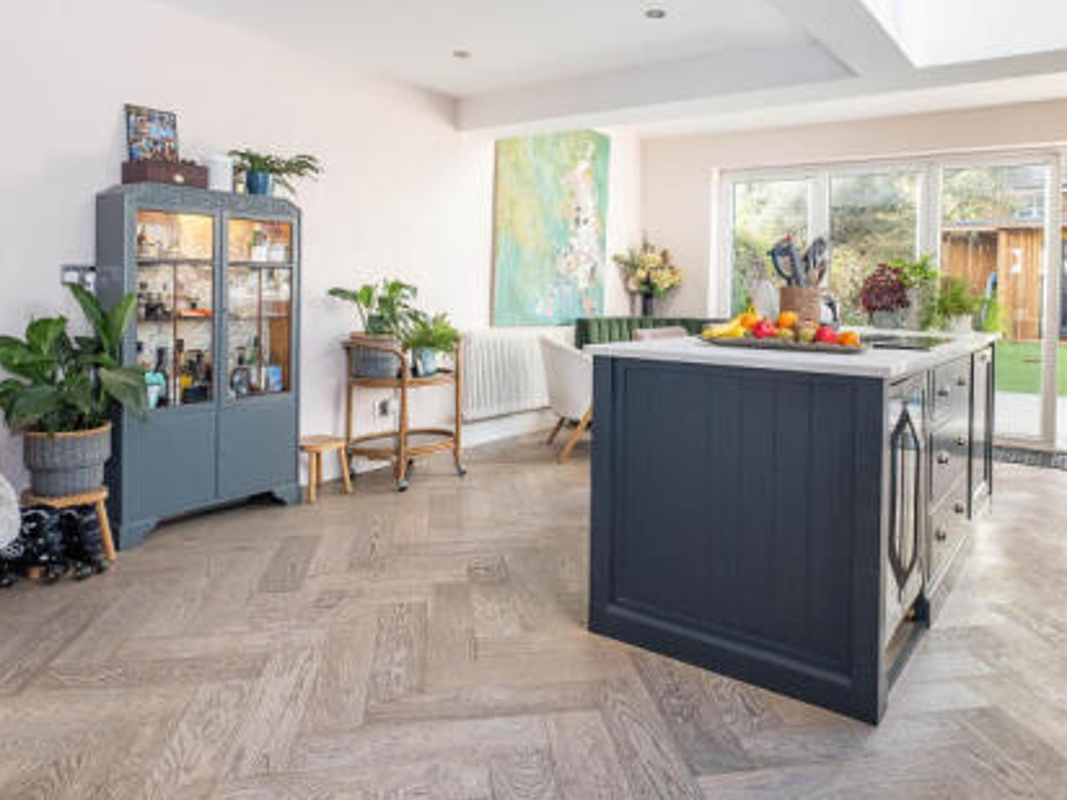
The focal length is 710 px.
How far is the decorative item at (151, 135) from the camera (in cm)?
321.2
